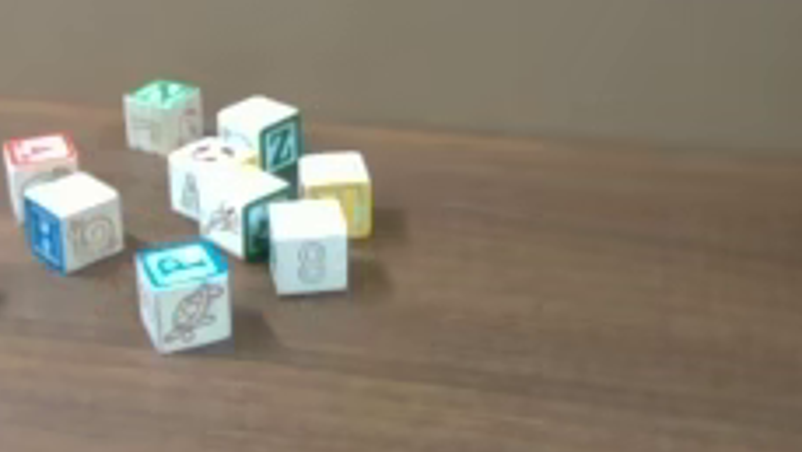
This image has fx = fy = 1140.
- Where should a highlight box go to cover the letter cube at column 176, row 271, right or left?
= left
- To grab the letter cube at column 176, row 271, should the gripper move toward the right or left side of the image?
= left
